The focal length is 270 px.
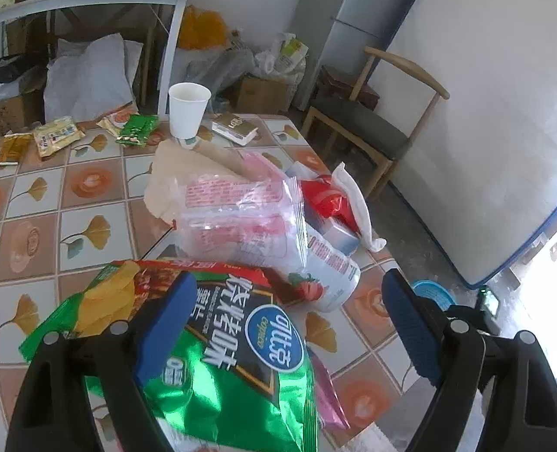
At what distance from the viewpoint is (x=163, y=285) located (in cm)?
18.0

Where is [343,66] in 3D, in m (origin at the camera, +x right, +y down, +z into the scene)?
(0.447, -1.112, 1.582)

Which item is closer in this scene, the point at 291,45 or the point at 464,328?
the point at 464,328

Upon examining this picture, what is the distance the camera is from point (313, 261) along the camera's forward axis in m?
0.246

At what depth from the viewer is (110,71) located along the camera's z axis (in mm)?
977

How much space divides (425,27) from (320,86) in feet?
2.708

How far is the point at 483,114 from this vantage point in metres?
0.941

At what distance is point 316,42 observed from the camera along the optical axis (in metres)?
1.479

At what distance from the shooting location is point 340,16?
126.0cm

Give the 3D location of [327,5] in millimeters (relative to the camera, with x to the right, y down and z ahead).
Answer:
(312, -1470, 1310)

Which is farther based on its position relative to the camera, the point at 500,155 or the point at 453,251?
the point at 453,251

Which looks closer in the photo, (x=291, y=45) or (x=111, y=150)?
(x=111, y=150)

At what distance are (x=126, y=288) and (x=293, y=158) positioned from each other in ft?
1.296

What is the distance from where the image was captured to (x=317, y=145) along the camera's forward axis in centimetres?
151.9

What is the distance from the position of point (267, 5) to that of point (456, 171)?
71.55 inches

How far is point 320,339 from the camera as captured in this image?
0.264m

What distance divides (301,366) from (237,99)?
148.7 centimetres

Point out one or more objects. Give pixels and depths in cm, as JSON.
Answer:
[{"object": "dark box", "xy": [235, 127], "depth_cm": 45.8}, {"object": "wooden chair", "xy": [371, 123], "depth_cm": 100.4}, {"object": "green chip bag", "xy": [219, 370], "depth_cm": 14.9}, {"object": "red wrapper", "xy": [324, 196], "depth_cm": 29.8}, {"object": "white paper cup", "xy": [187, 110], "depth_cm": 38.3}, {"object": "strawberry-printed white pack", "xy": [332, 275], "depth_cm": 24.6}]
